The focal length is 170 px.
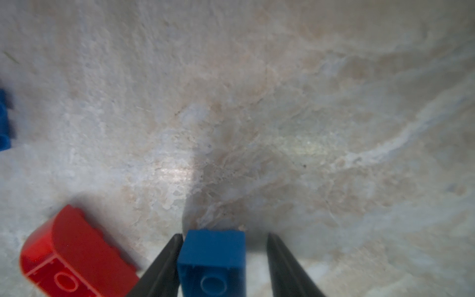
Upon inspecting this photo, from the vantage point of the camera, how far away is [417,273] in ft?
0.308

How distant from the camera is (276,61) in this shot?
0.232 feet

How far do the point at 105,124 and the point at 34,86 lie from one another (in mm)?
38

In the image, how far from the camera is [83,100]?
0.272 feet

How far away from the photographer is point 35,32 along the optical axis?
7.6 centimetres

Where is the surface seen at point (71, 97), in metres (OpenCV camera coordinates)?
(-0.079, -0.024, 0.083)

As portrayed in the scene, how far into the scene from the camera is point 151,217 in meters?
0.100

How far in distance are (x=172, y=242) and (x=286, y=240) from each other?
0.063 m

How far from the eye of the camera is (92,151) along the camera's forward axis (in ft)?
0.297

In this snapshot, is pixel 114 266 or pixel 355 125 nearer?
pixel 355 125

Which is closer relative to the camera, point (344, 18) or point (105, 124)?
point (344, 18)

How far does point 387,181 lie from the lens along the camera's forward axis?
3.18 inches

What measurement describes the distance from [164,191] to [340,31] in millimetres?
107

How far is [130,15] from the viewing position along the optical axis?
71 mm

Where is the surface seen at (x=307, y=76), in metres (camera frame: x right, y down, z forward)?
(0.034, -0.029, 0.071)

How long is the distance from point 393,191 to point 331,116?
0.048m
